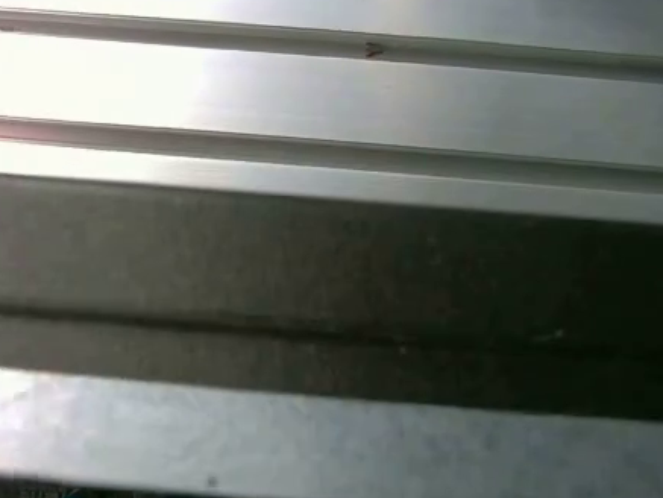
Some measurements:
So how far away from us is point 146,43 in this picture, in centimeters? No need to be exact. It's 22 centimeters away.
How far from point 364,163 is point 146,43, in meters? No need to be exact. That's roughly 0.09 meters.
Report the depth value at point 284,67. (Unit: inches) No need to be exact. Somewhere near 8 inches.
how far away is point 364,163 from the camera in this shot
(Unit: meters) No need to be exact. I'd say 0.21 meters.
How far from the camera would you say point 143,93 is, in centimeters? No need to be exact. I'd estimate 22 centimeters.
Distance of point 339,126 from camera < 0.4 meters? Yes
